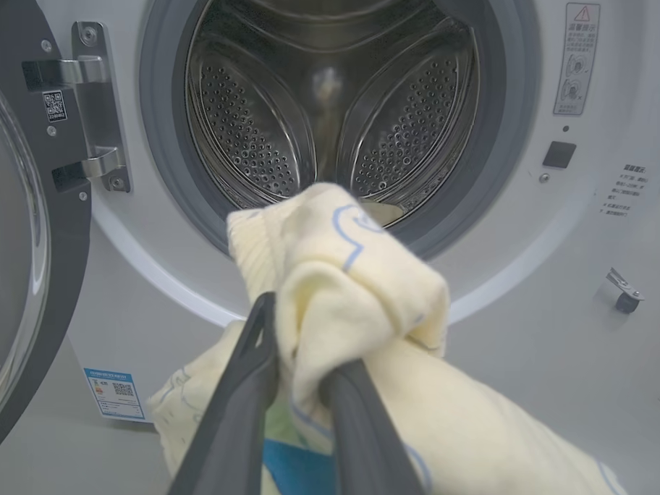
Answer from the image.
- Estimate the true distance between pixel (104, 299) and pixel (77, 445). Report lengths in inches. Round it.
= 10
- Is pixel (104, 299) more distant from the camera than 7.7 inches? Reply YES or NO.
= YES
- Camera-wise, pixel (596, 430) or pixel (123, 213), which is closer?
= pixel (123, 213)
